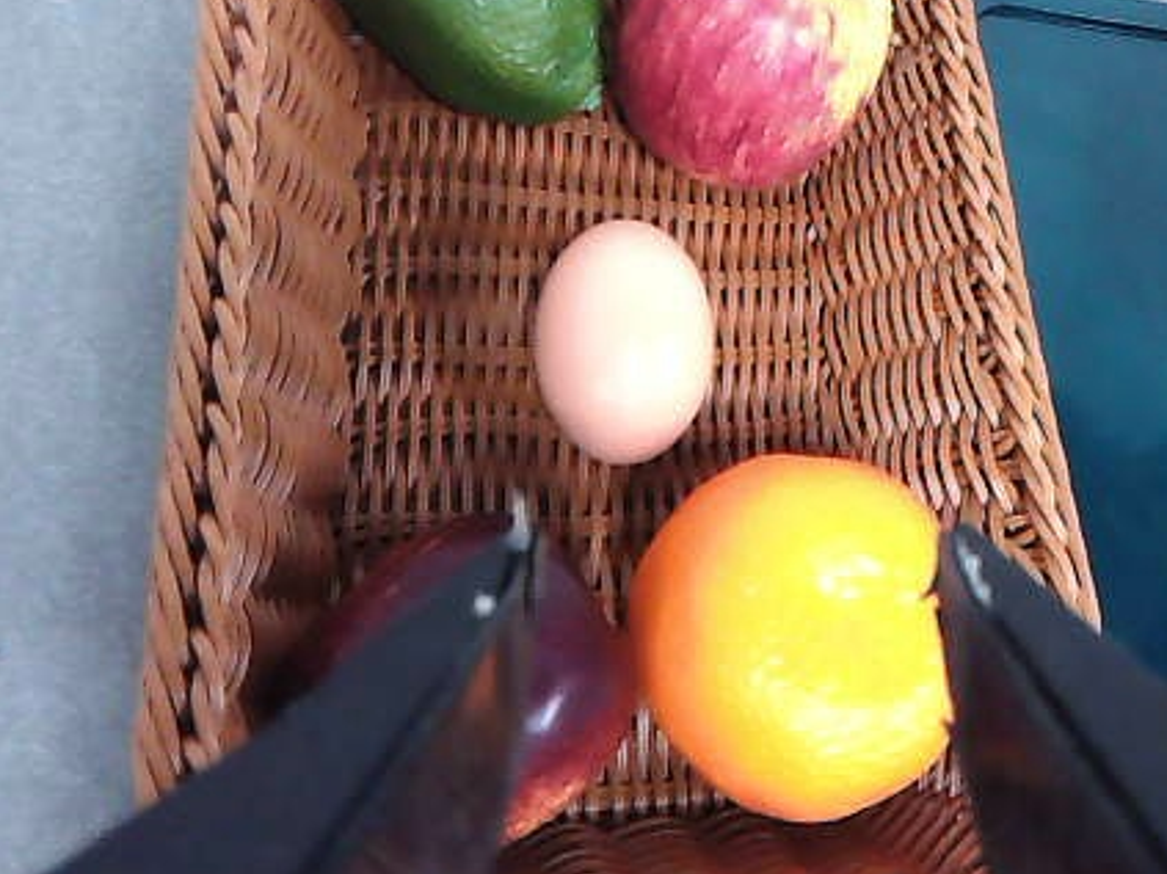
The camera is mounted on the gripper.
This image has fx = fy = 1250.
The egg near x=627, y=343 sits 29 centimetres from the camera.
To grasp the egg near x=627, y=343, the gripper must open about 4 centimetres.
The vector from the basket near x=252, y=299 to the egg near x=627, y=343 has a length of 8 centimetres.
